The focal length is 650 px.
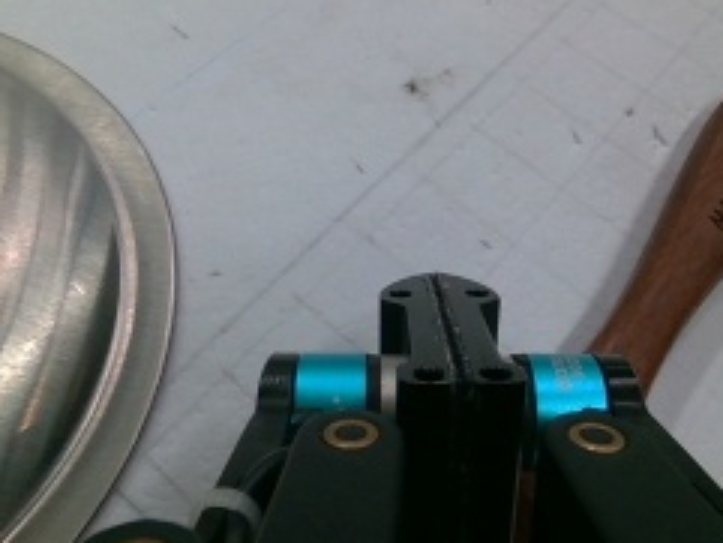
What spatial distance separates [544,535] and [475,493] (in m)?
0.011

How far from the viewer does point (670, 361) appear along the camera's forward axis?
0.416ft

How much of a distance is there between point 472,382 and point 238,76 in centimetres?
10.5

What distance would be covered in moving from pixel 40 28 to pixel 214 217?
0.067 m

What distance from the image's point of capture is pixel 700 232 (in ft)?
0.430

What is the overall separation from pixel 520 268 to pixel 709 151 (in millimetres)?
51

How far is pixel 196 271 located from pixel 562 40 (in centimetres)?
10.9

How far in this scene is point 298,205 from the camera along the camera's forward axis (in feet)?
0.449

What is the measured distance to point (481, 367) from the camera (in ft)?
0.249

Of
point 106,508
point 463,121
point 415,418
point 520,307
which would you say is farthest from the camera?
point 463,121

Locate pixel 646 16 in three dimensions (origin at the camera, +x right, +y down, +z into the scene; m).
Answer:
(0.076, -0.068, 0.174)

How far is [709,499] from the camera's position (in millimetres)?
60

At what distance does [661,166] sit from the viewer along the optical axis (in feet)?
0.492

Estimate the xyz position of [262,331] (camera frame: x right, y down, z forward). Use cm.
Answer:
(-1.9, 1.1, 12.3)

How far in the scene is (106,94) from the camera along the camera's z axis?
0.147 meters

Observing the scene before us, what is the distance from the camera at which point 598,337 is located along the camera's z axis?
127 mm

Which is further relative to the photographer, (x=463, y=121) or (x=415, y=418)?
(x=463, y=121)

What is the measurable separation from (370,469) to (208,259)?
0.077 metres

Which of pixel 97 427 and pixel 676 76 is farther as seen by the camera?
pixel 676 76

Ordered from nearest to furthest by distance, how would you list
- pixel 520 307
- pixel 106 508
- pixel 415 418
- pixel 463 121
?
pixel 415 418
pixel 106 508
pixel 520 307
pixel 463 121

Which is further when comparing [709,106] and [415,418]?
[709,106]

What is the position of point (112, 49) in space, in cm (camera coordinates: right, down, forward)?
(-5.7, -5.1, 15.3)

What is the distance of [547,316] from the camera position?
12.9 centimetres
